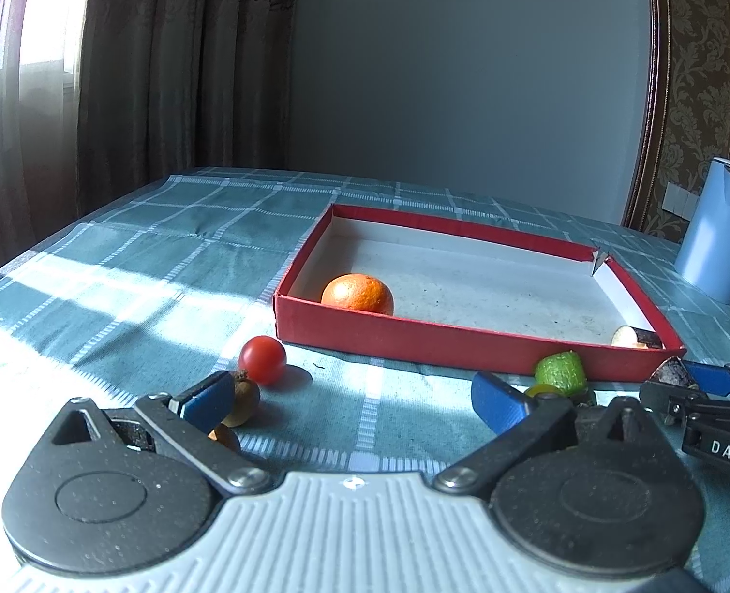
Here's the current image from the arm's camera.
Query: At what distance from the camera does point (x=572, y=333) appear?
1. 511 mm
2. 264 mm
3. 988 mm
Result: 2
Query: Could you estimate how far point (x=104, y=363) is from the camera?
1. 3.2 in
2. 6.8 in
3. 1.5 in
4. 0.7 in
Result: 2
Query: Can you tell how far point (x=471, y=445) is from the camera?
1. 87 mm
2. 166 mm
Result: 2
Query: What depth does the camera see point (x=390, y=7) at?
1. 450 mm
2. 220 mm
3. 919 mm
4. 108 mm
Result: 3
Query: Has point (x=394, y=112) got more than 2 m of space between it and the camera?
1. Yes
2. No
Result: 2
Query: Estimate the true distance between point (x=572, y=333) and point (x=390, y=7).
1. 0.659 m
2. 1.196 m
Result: 2
